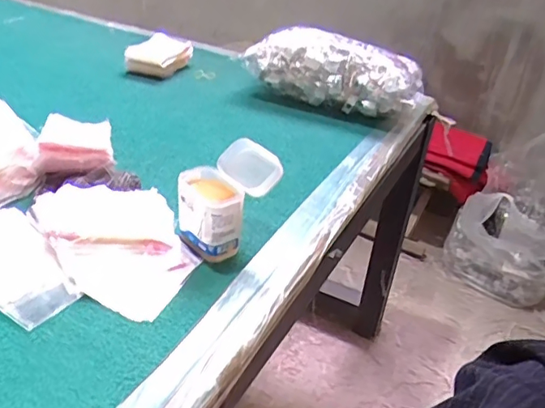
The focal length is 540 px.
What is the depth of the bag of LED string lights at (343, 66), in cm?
86.3
